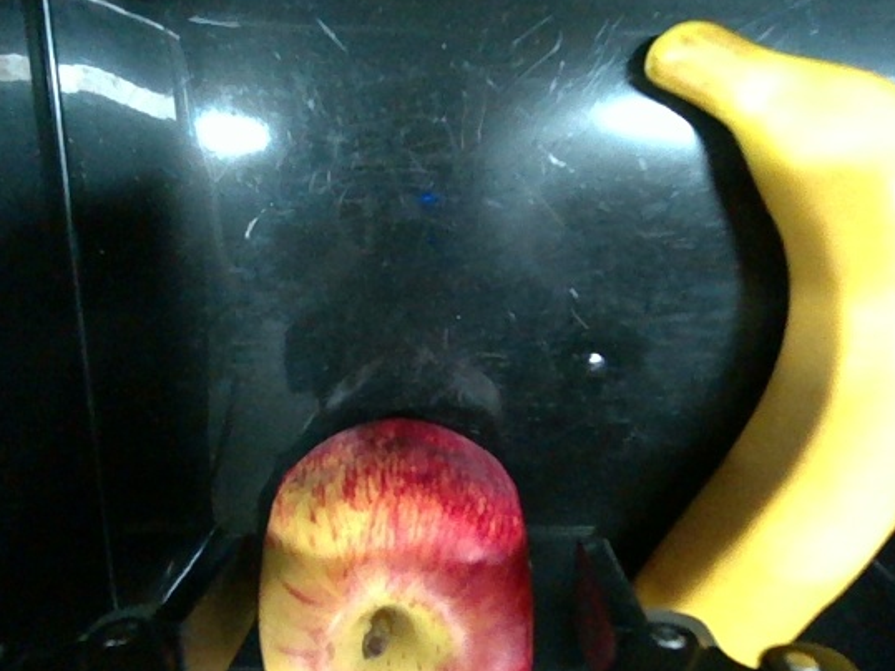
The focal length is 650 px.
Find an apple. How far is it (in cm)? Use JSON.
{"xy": [396, 570], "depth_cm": 12.5}
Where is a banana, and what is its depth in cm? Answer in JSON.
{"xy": [847, 349], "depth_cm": 14.9}
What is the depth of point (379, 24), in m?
0.16
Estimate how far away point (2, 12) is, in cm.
15.1
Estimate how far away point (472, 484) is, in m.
0.14
